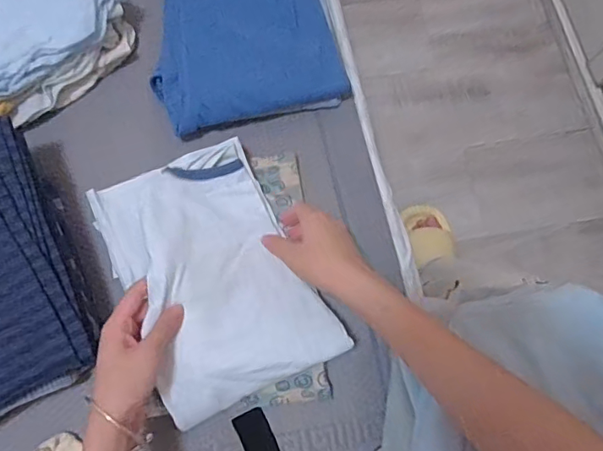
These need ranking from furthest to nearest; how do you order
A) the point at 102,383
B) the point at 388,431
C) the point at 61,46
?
the point at 61,46
the point at 388,431
the point at 102,383

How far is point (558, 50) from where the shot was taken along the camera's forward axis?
1197 mm

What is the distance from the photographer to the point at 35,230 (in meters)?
0.45

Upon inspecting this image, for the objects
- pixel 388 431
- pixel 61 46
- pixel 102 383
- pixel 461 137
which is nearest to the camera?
pixel 102 383

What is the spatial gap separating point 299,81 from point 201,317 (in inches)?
11.54

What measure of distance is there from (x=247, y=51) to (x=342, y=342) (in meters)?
0.34

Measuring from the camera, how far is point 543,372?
41.0cm

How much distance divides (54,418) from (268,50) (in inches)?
19.01

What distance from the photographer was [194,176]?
51.8 cm

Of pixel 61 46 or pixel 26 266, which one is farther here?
pixel 61 46

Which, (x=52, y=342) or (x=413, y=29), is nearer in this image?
(x=52, y=342)

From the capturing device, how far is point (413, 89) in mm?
1147

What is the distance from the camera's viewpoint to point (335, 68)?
0.59 metres

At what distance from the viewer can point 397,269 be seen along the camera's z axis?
1.845 ft

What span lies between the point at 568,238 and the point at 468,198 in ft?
0.68

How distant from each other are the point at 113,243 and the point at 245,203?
14.1cm

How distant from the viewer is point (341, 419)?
522 millimetres

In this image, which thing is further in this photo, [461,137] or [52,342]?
[461,137]

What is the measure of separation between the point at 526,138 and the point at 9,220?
3.354 feet

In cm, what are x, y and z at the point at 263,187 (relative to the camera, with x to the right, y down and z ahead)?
(-4.3, -4.3, 56.3)

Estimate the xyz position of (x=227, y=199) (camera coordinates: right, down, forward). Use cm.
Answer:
(-7.7, -2.7, 52.4)

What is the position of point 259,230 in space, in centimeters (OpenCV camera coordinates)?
(-4.5, 0.5, 52.4)

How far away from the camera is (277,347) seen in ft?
1.57
